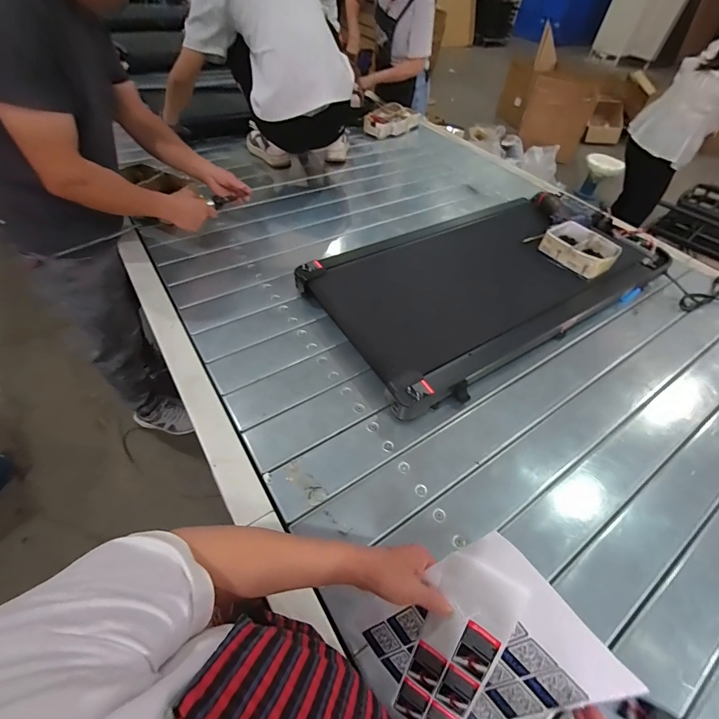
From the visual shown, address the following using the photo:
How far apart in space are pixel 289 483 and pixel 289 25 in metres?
1.43

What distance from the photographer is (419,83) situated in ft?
6.99

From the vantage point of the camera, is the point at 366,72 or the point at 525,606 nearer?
the point at 525,606

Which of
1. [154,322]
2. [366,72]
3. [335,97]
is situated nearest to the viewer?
[154,322]

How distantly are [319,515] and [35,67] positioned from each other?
104.9 centimetres

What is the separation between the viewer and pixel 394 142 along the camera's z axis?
6.084 ft

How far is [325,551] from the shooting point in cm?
37.9

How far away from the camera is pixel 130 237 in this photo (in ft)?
3.54

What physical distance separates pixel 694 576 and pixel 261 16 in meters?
1.82

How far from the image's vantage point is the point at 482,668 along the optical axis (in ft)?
1.24

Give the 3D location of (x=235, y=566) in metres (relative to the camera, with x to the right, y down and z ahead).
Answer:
(-0.117, 0.195, 0.335)

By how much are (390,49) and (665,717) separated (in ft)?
8.56

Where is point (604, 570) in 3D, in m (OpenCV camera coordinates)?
(0.406, 0.349, 0.587)

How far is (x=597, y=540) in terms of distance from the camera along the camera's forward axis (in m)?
0.62

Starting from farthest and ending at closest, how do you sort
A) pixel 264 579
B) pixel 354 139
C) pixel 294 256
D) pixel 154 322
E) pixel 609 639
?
pixel 354 139 > pixel 294 256 > pixel 154 322 > pixel 609 639 > pixel 264 579

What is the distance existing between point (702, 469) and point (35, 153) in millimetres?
1502

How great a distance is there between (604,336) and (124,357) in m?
1.47

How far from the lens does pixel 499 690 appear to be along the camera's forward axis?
38.0 centimetres

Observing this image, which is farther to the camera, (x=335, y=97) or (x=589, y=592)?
(x=335, y=97)

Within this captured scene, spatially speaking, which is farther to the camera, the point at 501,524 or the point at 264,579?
the point at 501,524

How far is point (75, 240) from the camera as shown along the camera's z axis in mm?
952

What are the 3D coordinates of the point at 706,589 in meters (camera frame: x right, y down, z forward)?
(0.571, 0.378, 0.584)

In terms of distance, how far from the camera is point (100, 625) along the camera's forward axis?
20.1cm
